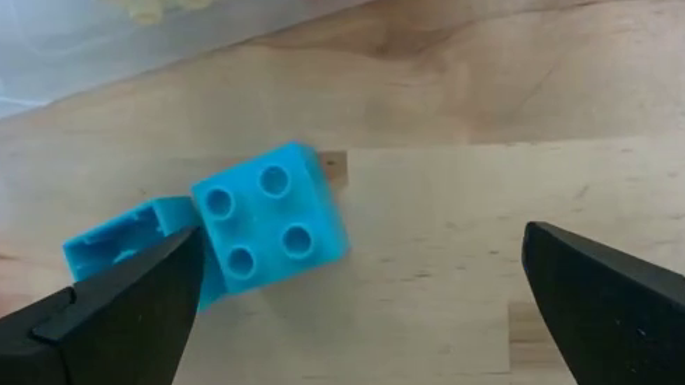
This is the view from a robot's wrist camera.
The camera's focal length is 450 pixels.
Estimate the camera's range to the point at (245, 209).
4.7 inches
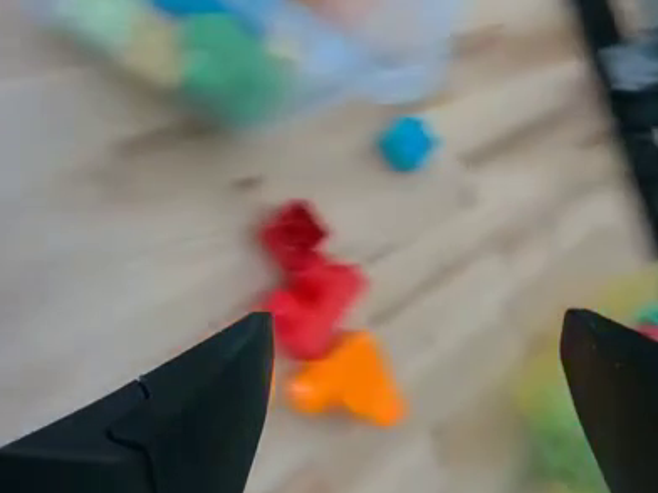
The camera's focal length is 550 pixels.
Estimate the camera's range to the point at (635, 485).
3.1 inches
